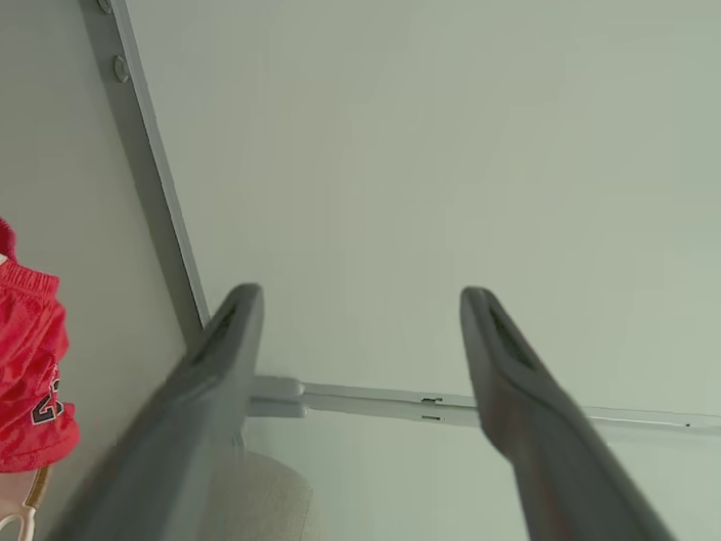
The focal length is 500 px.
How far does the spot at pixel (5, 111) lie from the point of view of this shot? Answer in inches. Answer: Around 21.5 inches
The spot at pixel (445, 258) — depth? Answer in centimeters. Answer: Around 76.3 centimeters
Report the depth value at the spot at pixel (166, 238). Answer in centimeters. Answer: Around 88.7 centimeters
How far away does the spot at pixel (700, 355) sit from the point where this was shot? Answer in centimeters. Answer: Around 77.9 centimeters
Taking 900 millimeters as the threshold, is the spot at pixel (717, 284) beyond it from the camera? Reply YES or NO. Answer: NO
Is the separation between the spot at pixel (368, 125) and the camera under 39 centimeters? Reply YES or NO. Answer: NO
